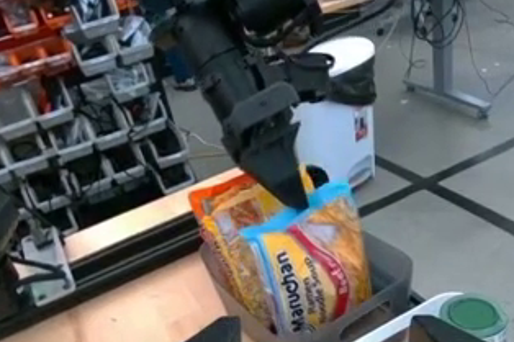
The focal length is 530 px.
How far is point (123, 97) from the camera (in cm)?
217.0
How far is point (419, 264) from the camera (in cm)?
194.8
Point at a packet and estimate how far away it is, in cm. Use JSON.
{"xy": [308, 244], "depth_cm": 47.9}
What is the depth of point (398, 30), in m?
4.199
